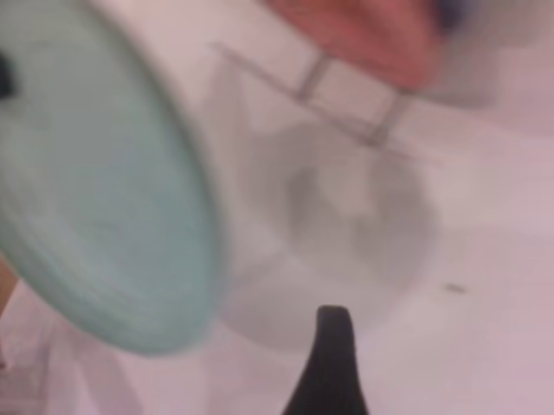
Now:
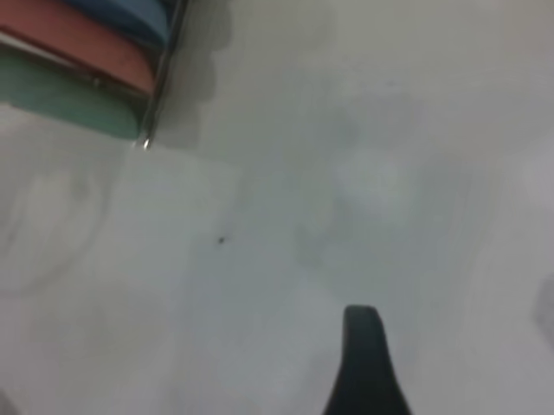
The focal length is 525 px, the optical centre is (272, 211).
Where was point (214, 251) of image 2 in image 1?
[448, 304]
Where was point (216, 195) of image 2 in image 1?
[464, 236]
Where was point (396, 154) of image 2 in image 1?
out of view
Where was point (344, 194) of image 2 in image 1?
out of view
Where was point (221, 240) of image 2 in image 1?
[462, 294]
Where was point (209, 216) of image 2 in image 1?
[447, 259]
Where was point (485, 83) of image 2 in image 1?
out of view
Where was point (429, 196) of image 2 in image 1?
out of view
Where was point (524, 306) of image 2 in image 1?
out of view
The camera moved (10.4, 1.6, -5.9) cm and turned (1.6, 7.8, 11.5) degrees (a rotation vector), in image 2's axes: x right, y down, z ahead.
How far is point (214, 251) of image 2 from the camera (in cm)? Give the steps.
Same point in image 1: (448, 304)
Lens distortion: small
Corrected for the turn = (448, 304) rotated by (-1.6, -7.8, -11.5) degrees = (388, 287)
Parallax in x = 388 - 214 = 174 px
Pixels from centre = 388 - 272 = 116 px
Depth = (focal length * move right - pixels from centre * move ahead) / parallax = (525 * 10.4 - 116 * (-5.9)) / 174 = (5460 - (-684.4)) / 174 = 6144.4 / 174 = 35.3 cm
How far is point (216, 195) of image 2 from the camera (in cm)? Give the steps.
Same point in image 1: (464, 236)
Lens distortion: small
Corrected for the turn = (464, 236) rotated by (-1.6, -7.8, -11.5) degrees = (389, 219)
Parallax in x = 389 - 216 = 173 px
Pixels from centre = 389 - 272 = 117 px
Depth = (focal length * move right - pixels from centre * move ahead) / parallax = (525 * 10.4 - 117 * (-5.9)) / 173 = (5460 - (-690.3)) / 173 = 6150.3 / 173 = 35.6 cm
